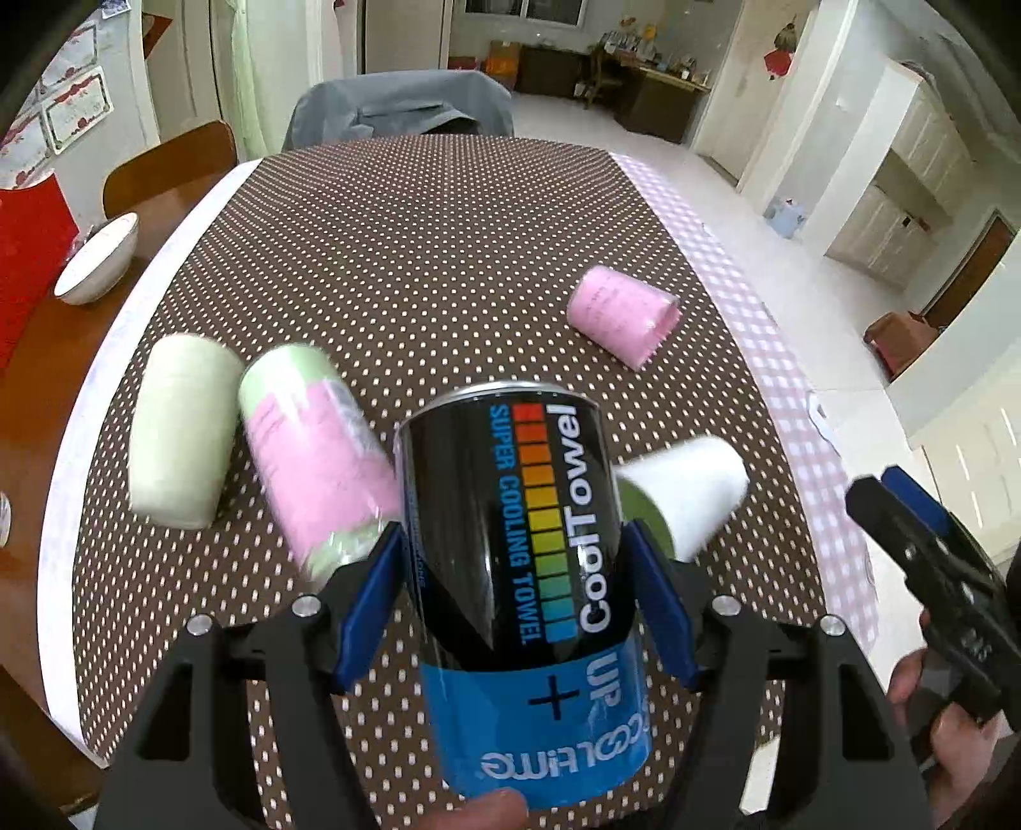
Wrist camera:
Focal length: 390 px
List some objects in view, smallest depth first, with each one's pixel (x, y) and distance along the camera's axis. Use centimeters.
1. pink and green bottle: [331, 488], 15.9 cm
2. white cup: [685, 493], 17.8 cm
3. pink cup: [630, 318], 26.0 cm

